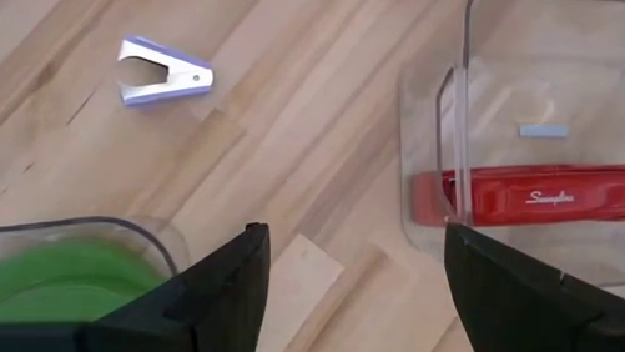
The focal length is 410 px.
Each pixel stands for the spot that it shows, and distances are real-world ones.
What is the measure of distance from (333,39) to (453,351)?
0.246 metres

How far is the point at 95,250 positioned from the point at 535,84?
33.2cm

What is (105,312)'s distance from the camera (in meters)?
0.209

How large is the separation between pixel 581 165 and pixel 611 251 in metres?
0.088

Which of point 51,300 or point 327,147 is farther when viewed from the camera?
point 327,147

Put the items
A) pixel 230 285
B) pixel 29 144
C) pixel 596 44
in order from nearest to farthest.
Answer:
pixel 230 285, pixel 29 144, pixel 596 44

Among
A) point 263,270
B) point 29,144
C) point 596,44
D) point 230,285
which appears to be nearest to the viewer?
point 230,285

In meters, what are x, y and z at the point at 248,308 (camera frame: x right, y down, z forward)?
(-0.013, 0.028, 0.086)

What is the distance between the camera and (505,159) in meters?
0.308

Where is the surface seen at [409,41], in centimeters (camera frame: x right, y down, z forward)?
(7.2, -9.9, 29.5)

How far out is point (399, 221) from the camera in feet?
0.961

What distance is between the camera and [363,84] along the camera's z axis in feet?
0.946

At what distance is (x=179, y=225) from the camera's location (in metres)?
0.265

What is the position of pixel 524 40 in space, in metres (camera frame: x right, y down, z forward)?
(0.168, -0.107, 0.312)

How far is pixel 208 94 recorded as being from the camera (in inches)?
10.56

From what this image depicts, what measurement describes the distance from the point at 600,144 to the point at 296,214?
259 millimetres

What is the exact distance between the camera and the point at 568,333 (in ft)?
0.196

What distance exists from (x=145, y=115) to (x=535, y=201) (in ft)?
0.814

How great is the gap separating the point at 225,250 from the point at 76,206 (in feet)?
0.683

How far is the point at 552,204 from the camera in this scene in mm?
240

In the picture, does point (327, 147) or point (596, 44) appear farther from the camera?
point (596, 44)

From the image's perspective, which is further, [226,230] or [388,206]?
[388,206]

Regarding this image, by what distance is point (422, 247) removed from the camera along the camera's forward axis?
296mm
